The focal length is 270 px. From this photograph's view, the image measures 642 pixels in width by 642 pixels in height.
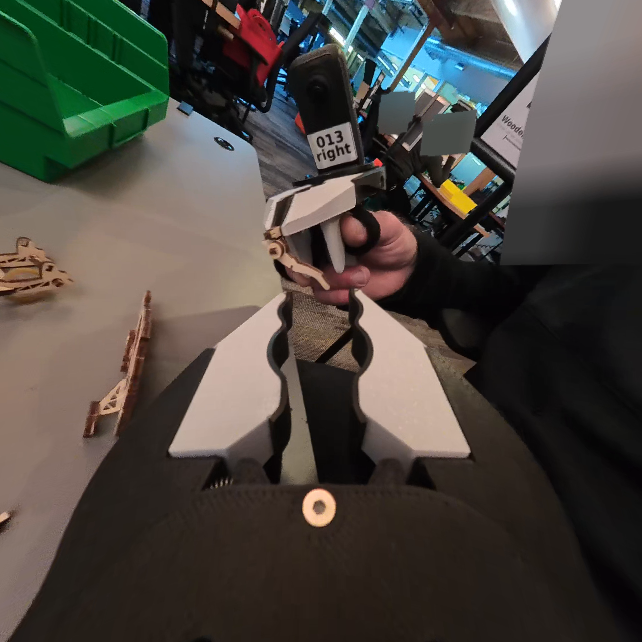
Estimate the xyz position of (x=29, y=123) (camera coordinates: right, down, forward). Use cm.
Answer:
(-19.9, -13.5, 18.4)

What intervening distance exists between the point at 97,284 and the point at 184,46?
272.3cm

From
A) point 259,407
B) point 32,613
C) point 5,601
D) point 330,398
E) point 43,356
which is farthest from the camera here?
point 330,398

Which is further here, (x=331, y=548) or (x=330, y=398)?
(x=330, y=398)

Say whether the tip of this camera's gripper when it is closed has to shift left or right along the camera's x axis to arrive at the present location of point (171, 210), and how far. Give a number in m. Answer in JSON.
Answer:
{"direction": "left", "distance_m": 0.157}

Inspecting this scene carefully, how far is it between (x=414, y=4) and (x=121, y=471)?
785.7 centimetres

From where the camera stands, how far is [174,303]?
0.22m

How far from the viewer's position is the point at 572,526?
5.82 inches

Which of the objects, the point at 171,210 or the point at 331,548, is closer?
the point at 331,548

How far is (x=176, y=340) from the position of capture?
0.651 ft

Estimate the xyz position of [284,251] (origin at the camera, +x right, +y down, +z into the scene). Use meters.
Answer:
(-0.018, -0.034, 0.131)

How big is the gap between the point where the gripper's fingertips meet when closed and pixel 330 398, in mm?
155

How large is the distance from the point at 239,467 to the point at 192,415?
0.02 metres

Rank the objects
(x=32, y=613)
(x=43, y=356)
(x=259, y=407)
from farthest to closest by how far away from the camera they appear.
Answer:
(x=43, y=356) > (x=259, y=407) > (x=32, y=613)

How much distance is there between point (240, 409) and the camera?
72 mm

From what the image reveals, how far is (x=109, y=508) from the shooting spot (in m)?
0.05

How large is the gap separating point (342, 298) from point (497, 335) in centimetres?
17.3

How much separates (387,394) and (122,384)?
143 millimetres

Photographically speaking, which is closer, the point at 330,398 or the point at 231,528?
the point at 231,528

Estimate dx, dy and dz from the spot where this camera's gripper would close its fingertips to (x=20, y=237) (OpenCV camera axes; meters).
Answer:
(-0.202, -0.041, 0.029)

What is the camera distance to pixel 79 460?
5.19 inches

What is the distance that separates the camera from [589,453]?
0.17 metres

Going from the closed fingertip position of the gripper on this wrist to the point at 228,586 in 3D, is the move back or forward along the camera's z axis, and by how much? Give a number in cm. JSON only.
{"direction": "back", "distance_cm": 11.1}

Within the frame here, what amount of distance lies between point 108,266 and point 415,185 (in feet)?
15.24

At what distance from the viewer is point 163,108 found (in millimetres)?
324

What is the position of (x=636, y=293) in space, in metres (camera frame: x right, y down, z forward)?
(0.229, -0.020, 0.195)

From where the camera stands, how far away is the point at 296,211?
13.7 cm
